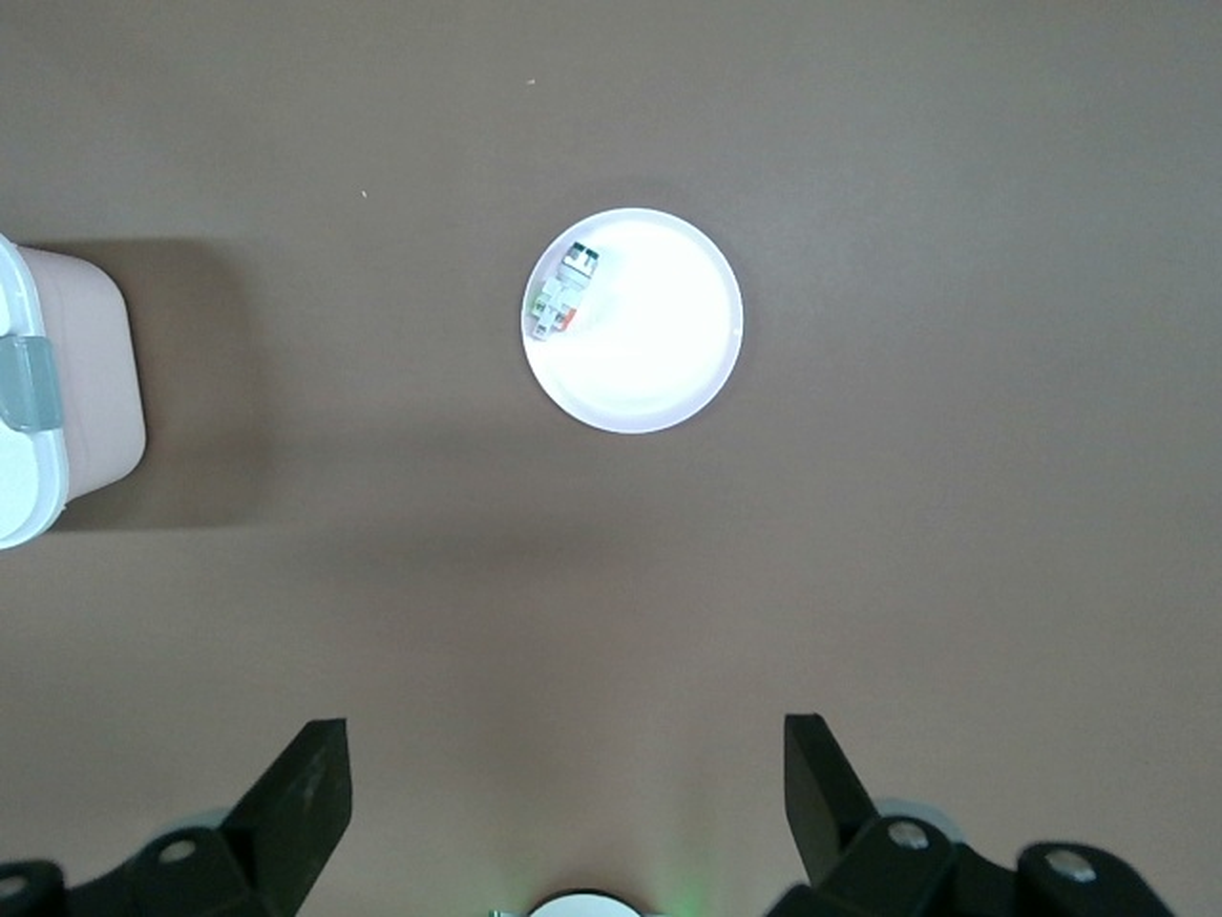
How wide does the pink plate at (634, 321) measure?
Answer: 0.185 metres
